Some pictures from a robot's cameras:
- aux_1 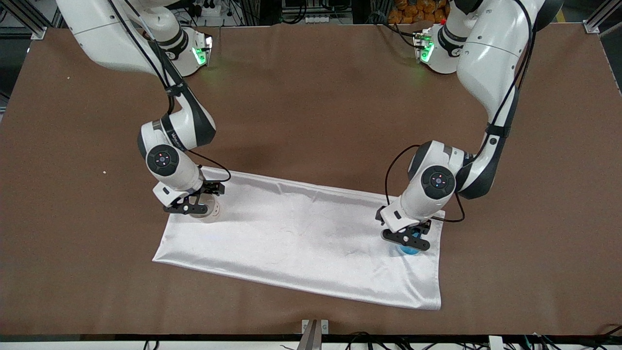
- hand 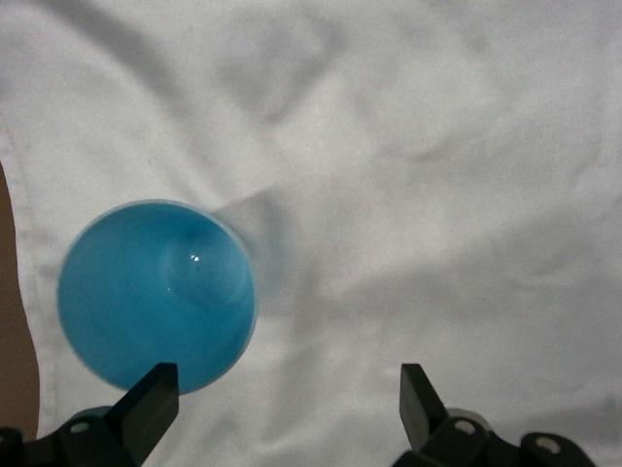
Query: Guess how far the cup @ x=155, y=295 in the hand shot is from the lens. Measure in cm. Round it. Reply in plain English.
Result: It's 21 cm away.
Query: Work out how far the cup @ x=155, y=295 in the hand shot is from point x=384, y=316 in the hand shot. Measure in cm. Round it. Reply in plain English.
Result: Around 13 cm.
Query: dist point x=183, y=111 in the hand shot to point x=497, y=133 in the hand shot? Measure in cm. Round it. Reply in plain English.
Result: Best guess: 18 cm.
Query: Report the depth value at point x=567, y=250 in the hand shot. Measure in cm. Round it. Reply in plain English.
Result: Roughly 22 cm from the viewpoint.
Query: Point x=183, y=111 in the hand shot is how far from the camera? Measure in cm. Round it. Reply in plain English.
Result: 22 cm.
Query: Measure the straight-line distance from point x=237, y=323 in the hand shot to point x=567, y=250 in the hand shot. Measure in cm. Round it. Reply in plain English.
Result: It comes to 20 cm.
